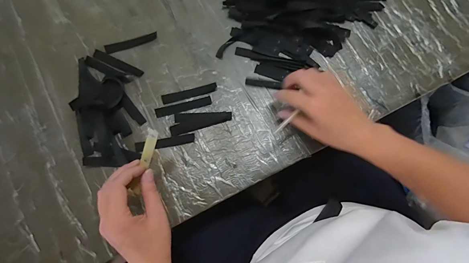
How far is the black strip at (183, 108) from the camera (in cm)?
42.1
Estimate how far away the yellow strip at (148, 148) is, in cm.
32.8
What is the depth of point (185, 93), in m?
0.425
